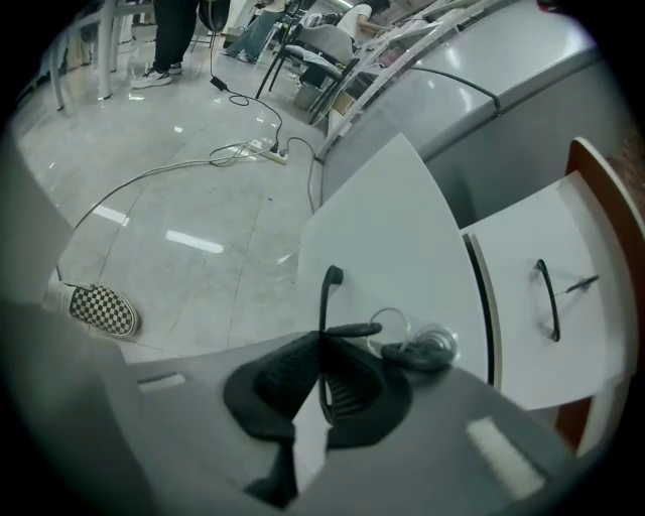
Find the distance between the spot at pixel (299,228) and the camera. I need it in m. 0.598
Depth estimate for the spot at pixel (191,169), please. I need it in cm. 41.3
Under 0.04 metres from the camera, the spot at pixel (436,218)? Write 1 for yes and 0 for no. 0
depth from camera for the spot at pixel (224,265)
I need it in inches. 15.6
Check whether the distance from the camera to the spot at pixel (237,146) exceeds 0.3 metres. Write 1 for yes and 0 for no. 1
